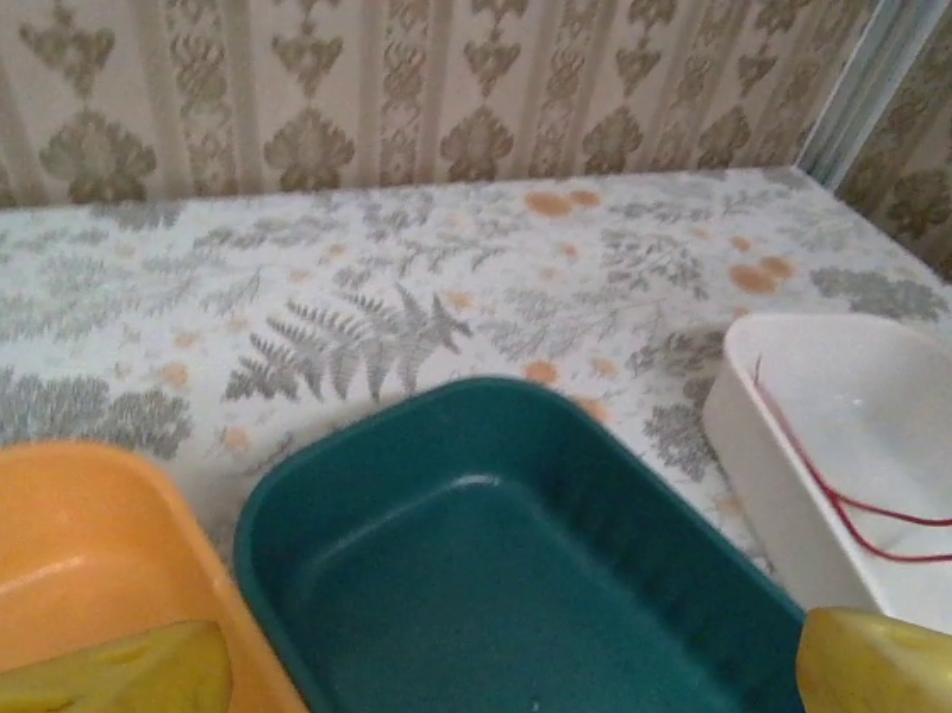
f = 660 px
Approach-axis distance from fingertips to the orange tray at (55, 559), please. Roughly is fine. 15 cm
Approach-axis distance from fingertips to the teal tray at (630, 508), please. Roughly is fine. 17 cm
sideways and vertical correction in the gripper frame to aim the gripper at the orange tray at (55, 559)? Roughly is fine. 19 cm to the left, 10 cm down
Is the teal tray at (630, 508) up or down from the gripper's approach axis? down
